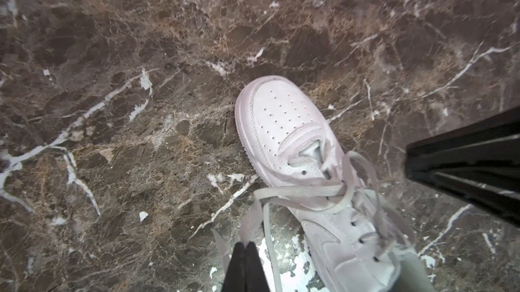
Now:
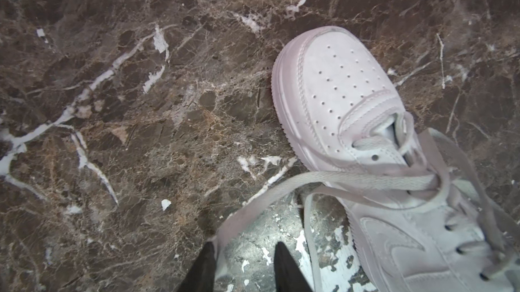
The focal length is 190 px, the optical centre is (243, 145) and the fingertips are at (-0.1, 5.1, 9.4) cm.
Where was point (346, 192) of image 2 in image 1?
[289, 201]
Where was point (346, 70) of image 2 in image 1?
[283, 108]
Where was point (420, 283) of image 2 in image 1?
[342, 272]
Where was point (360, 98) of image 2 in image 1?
[293, 129]
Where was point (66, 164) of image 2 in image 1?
[56, 180]
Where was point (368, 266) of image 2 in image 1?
[319, 269]
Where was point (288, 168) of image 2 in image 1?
[250, 184]
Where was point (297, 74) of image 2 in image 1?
[249, 110]
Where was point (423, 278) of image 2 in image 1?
[343, 267]
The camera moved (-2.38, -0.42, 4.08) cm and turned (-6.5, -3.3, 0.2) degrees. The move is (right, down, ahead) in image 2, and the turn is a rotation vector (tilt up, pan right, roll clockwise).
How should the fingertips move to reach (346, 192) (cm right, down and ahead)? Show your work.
In image 1: (289, 201)
Lens distortion: small
Without the rotation = (289, 201) rotated by (6.5, 3.3, -0.2) degrees = (300, 179)
Disparity in x = 300 - 346 = -46 px
Pixels from centre = 300 - 243 = 57 px
Depth = (focal length * move right - pixels from centre * move ahead) / disparity = (190 * (-2.38) - 57 * 4.08) / (-46) = (-452.2 - 232.56) / (-46) = -684.76 / (-46) = 14.9 cm
Right of the camera: about 8.1 cm
Down from the camera: about 3.5 cm
From the fingertips = (right, down, depth) - fingertips = (8.1, 3.5, 14.9) - (-0.1, 5.1, 9.4) = (8.2, -1.6, 5.5) cm
Is that point where the fingertips would close? no
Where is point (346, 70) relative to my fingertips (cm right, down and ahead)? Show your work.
In image 1: (283, 108)
Lens distortion: small
Without the rotation = (283, 108) rotated by (6.5, 3.3, -0.2) degrees = (296, 84)
Disparity in x = 296 - 346 = -50 px
Pixels from centre = 296 - 243 = 53 px
Depth = (focal length * move right - pixels from centre * move ahead) / disparity = (190 * (-2.38) - 53 * 4.08) / (-50) = (-452.2 - 216.24) / (-50) = -668.44 / (-50) = 13.4 cm
Right of the camera: about 7.3 cm
Down from the camera: about -5.0 cm
From the fingertips = (right, down, depth) - fingertips = (7.3, -5.0, 13.4) - (-0.1, 5.1, 9.4) = (7.4, -10.1, 4.0) cm
Is that point where the fingertips would close? no
